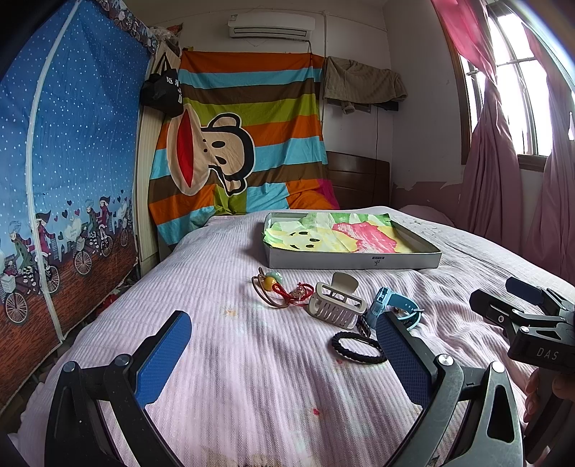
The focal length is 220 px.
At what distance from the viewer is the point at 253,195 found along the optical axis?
139.6 cm

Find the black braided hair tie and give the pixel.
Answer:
(358, 347)

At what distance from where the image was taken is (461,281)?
290 millimetres

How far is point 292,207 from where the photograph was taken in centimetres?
137.3

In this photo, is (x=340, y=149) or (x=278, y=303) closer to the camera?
(x=278, y=303)

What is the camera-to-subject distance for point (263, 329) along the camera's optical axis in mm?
196

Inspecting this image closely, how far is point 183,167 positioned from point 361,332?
56.04 inches

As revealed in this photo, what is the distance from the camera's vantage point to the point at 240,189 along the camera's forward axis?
1.439 metres

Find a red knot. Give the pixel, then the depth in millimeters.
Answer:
[277,291], 256 millimeters

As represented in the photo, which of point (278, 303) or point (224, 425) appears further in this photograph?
point (278, 303)

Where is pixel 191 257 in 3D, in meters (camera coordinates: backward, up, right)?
(-0.294, -0.010, -0.132)

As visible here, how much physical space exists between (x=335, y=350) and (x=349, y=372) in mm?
27

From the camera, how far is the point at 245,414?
0.114 m

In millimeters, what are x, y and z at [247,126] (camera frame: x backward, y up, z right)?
(-1506, 953, -281)

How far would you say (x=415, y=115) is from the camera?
136.8cm

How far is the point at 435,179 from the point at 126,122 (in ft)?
6.320

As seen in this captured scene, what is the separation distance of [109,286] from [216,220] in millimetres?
695

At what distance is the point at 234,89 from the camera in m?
1.392

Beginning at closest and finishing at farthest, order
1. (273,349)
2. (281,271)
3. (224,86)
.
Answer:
(273,349)
(281,271)
(224,86)
